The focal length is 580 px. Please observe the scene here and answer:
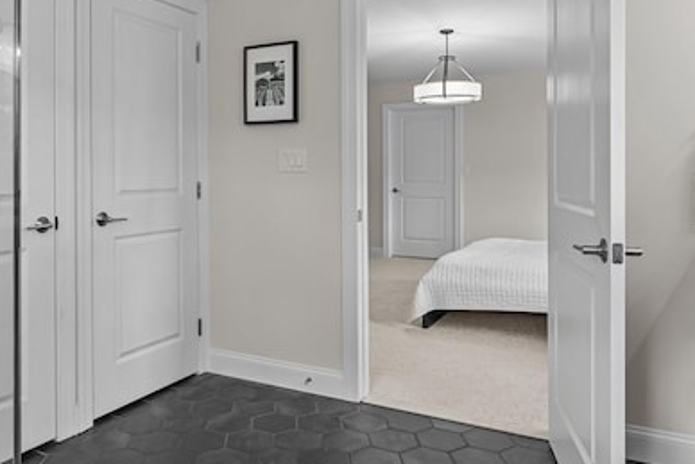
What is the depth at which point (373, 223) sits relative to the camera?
813 centimetres

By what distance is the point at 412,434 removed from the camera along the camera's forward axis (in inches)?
105

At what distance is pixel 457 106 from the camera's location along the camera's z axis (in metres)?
7.46

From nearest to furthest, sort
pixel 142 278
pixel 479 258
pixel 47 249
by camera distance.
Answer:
pixel 47 249 < pixel 142 278 < pixel 479 258

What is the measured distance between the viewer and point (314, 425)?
2.72 metres

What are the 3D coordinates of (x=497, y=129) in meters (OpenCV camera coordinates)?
(1.82, -1.27, 7.29)

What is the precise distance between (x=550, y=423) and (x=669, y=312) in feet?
2.12

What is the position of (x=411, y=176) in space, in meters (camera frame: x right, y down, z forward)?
(0.83, -0.76, 7.85)

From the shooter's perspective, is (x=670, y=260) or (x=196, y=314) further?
(x=196, y=314)

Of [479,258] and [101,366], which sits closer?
[101,366]

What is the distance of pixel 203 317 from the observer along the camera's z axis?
11.0 feet

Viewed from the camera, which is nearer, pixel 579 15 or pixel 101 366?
pixel 579 15

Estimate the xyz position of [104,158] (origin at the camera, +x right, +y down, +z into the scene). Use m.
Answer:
(-1.15, -0.35, 2.63)

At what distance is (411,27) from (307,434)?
359cm

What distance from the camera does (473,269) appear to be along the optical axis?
443 centimetres

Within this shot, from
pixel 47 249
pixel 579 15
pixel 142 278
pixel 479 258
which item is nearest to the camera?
pixel 579 15

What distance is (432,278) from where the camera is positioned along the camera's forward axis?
4.49 metres

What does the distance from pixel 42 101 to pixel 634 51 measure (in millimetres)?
2418

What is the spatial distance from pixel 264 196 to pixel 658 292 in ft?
6.18

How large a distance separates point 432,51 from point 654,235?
3932 millimetres

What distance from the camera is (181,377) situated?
10.5 ft

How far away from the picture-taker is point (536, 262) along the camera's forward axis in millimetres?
4570

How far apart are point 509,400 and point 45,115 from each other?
2591 mm
